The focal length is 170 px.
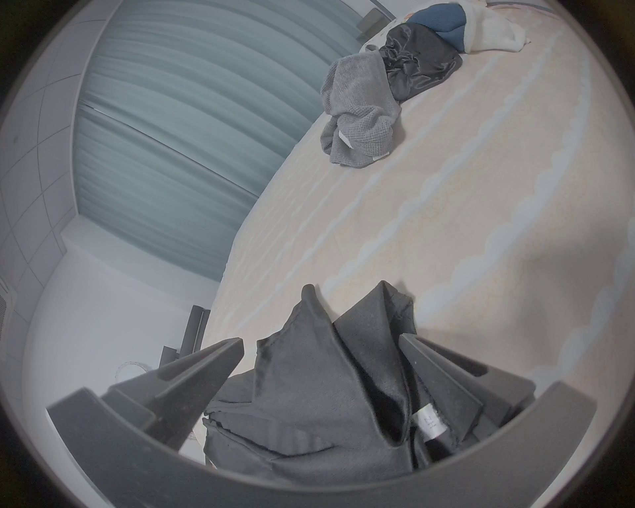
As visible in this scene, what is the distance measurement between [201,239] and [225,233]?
32.5 centimetres

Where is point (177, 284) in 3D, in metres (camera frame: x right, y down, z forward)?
(-1.871, 0.412, 1.892)

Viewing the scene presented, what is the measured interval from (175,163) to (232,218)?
74.9cm

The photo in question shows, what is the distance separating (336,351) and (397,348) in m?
0.053

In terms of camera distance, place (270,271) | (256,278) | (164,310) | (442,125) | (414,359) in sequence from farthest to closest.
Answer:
(164,310) > (256,278) > (270,271) > (442,125) > (414,359)

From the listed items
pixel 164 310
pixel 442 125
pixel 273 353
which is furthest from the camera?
pixel 164 310

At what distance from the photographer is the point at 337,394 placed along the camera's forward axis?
11.5 centimetres

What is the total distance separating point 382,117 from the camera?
0.173 meters

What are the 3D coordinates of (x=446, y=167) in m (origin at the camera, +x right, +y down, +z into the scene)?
(0.117, -0.078, 0.123)

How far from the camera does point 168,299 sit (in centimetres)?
175.2

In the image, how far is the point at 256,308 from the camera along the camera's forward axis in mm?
330

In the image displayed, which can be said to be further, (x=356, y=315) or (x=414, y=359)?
(x=356, y=315)

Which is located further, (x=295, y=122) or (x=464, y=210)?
(x=295, y=122)

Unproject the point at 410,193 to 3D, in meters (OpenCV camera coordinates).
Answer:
(0.090, -0.058, 0.148)

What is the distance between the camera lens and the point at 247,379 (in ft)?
0.757

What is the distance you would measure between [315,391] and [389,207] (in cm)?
19.1

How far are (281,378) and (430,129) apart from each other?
0.342m

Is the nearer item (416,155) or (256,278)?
(416,155)

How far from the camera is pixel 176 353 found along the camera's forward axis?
4.852 feet

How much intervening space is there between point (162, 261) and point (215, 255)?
85.7cm

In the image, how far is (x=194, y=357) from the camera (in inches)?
2.25

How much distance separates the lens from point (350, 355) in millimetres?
119

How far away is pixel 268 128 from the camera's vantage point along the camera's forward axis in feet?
3.474
